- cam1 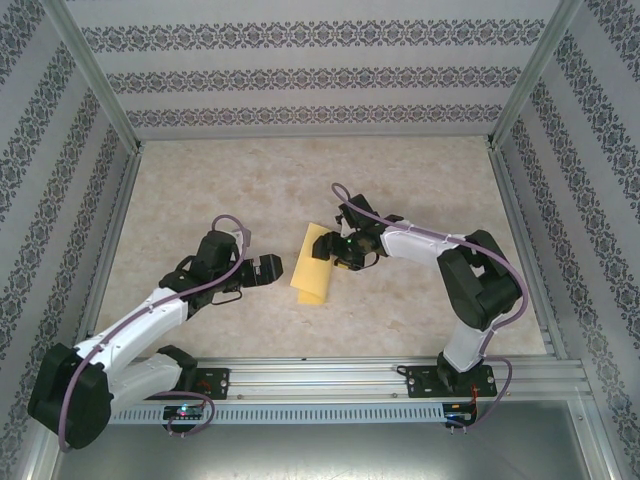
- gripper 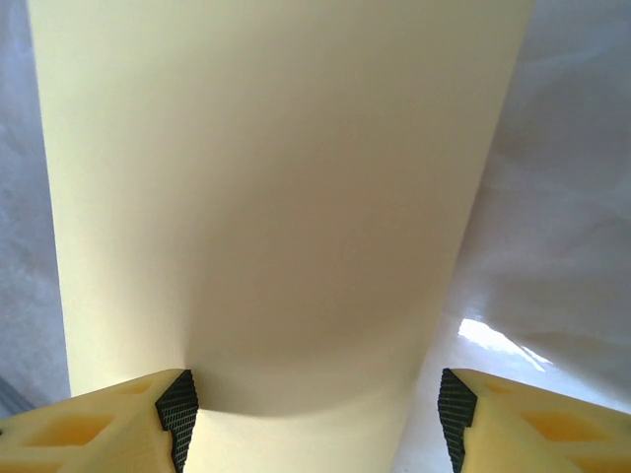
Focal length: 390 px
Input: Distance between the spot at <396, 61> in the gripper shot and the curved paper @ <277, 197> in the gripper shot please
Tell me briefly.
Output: They're about 4.3 cm apart.
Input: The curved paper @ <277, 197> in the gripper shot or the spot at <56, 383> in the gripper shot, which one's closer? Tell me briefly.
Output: The curved paper @ <277, 197> in the gripper shot is closest.
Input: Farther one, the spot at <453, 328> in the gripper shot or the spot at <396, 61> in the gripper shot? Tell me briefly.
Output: The spot at <453, 328> in the gripper shot is further.
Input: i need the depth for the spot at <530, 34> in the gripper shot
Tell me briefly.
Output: The camera is 8.1 cm from the spot at <530, 34> in the gripper shot.
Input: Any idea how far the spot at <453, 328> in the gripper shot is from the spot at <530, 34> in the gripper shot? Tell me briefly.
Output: 7.6 cm
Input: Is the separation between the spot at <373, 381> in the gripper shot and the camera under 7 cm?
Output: no
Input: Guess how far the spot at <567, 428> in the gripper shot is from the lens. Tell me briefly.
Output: Roughly 6.9 cm.
